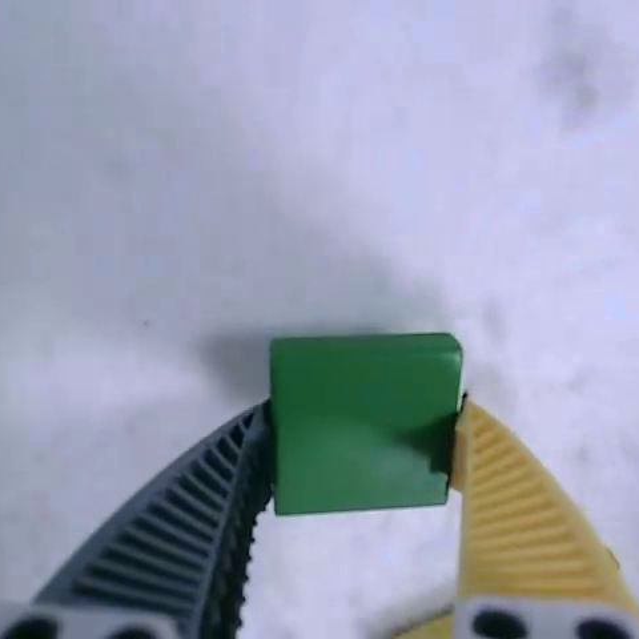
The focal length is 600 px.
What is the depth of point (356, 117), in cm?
11.8
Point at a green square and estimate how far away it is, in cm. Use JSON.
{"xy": [364, 406], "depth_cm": 11.6}
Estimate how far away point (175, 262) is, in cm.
12.8
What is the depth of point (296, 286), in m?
0.130
